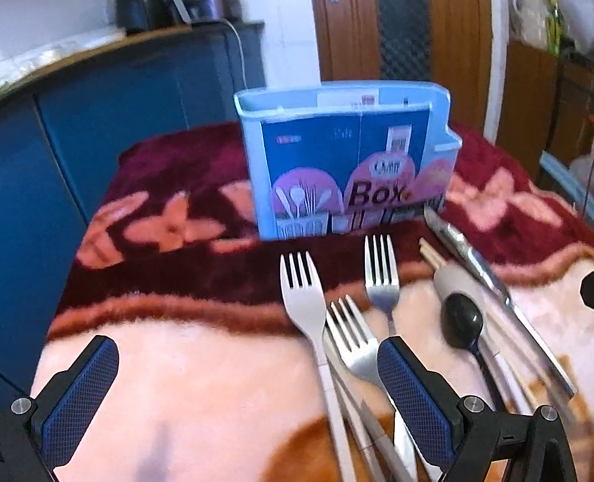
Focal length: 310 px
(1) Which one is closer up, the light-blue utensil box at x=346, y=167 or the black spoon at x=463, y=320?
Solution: The black spoon
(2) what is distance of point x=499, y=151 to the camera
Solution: 382 millimeters
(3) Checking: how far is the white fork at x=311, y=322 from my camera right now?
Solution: 176 millimeters
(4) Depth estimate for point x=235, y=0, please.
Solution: 1096 millimeters
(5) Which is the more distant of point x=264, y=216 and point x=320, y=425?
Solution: Point x=264, y=216
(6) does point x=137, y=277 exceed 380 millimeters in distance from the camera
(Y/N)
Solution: N
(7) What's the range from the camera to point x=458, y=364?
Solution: 161 millimeters
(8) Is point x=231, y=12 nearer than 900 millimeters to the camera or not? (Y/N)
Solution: N
